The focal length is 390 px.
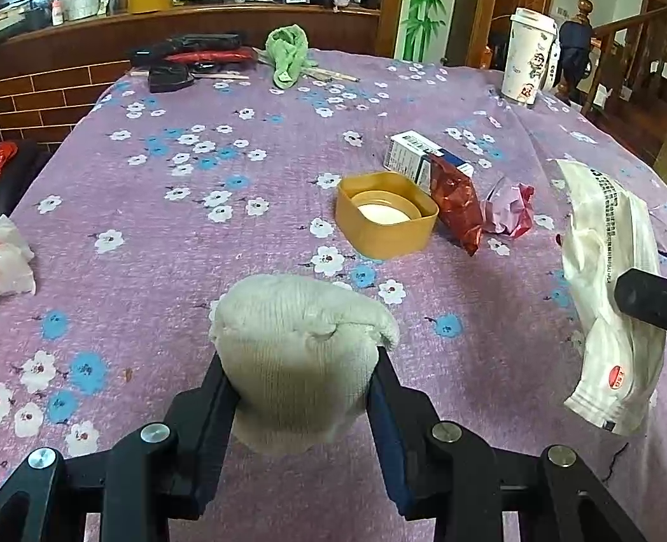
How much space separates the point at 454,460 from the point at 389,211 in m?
0.250

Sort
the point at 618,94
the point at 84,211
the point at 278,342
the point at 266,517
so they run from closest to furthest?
the point at 278,342 → the point at 266,517 → the point at 84,211 → the point at 618,94

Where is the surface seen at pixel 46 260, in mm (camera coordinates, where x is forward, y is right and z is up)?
(225, -205, 6)

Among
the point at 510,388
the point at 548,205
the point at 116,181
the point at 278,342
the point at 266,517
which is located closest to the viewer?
the point at 278,342

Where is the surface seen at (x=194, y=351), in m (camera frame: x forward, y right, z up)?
(0.200, -0.075, -0.044)

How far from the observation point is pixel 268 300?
0.356 ft

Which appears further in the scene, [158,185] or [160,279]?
[158,185]

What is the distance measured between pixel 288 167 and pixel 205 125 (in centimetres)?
13.4

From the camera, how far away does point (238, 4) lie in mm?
696

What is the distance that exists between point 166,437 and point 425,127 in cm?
47.1

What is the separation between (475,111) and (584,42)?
2612 mm

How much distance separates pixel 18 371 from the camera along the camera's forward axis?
163 millimetres

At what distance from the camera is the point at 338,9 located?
0.725 metres

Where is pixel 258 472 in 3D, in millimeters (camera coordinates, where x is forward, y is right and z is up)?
(159, -32, -92)

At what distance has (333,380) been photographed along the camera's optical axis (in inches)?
4.07

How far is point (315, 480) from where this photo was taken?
0.160 metres

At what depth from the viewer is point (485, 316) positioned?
0.804ft

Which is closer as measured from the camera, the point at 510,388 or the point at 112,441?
the point at 112,441

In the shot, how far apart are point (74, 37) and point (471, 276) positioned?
96.2 centimetres

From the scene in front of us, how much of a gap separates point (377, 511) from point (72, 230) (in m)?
0.279

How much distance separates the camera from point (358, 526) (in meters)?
0.146

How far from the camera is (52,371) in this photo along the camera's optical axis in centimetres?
17.1

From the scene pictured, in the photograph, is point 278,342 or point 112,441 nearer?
point 278,342
